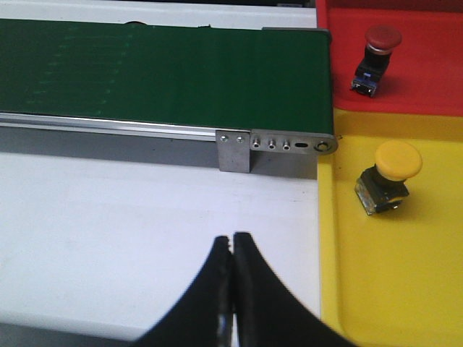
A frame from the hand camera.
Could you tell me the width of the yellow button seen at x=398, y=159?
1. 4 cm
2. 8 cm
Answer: 1. 4 cm
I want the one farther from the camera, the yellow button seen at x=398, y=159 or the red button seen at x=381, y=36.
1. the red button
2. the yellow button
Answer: 1. the red button
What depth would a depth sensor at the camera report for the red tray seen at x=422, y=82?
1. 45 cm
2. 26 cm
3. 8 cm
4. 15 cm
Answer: 1. 45 cm
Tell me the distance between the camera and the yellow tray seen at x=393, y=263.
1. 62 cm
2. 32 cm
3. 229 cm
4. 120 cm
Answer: 2. 32 cm
